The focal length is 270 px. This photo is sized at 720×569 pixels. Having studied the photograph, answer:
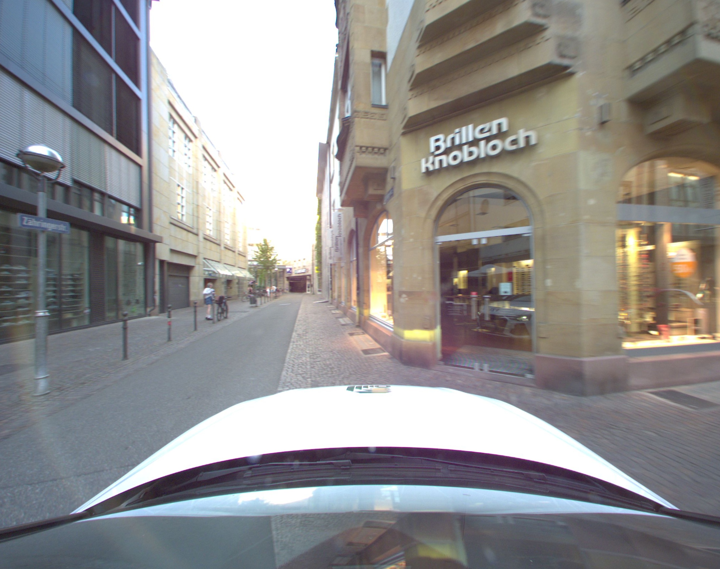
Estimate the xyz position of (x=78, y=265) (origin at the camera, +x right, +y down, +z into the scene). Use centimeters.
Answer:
(-1104, -66, 1037)

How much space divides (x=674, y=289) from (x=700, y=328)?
0.95 meters

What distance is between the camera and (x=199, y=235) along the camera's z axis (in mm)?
20754

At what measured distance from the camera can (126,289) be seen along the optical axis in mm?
13712

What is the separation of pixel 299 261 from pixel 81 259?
1530 inches

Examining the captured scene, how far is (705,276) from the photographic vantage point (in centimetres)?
523

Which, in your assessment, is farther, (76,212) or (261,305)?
(261,305)

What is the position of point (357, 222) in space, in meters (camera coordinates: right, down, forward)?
(-0.25, -2.08, 9.32)

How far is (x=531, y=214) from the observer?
12.9 feet

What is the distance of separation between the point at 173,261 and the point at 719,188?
73.5ft

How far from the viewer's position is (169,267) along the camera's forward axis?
17.6m

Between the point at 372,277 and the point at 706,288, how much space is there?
730cm

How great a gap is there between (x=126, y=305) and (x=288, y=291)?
139 feet

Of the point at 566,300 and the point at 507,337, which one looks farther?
the point at 507,337

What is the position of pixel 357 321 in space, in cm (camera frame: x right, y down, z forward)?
(-28, 131, 919)

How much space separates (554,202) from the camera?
3.72m

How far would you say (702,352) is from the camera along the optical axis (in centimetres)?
410

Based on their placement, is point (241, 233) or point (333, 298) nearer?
point (333, 298)

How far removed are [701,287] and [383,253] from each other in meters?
7.06

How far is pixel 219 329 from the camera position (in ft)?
32.6

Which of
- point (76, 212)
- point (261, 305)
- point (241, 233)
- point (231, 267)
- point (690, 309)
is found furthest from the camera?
point (241, 233)

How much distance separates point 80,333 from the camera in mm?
9210

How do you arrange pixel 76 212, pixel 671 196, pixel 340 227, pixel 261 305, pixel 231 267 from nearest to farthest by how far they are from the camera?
pixel 671 196 < pixel 76 212 < pixel 340 227 < pixel 261 305 < pixel 231 267
